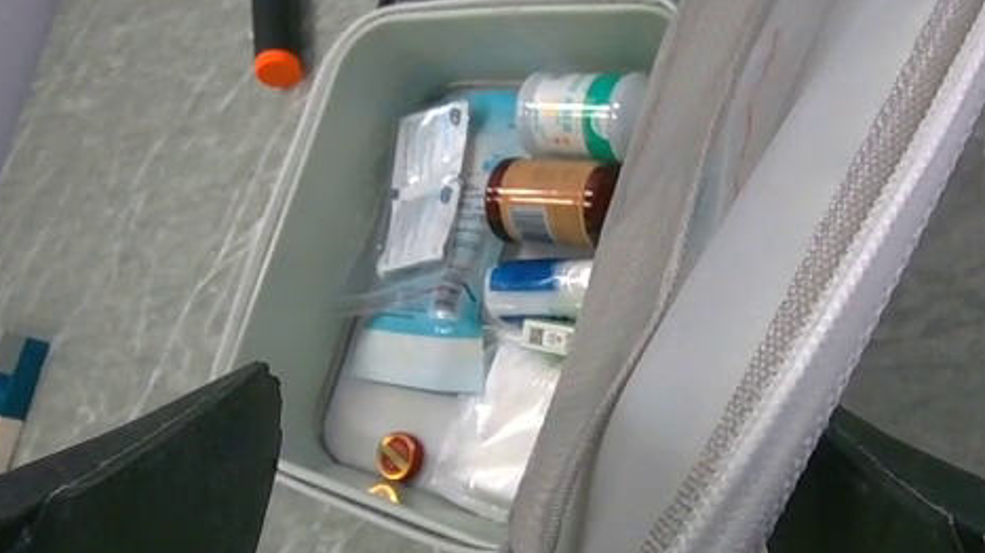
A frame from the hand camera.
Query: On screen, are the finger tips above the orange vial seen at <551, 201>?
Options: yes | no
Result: no
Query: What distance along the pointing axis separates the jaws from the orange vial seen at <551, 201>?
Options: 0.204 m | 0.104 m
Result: 0.204 m
